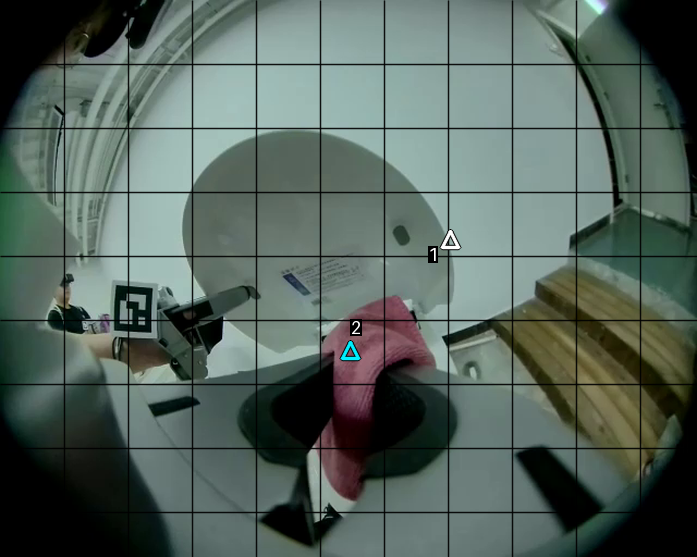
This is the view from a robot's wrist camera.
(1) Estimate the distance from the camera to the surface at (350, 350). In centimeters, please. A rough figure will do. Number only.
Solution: 7
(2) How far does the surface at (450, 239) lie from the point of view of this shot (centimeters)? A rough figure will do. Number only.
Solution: 63
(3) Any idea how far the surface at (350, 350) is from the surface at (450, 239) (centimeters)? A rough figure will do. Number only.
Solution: 73
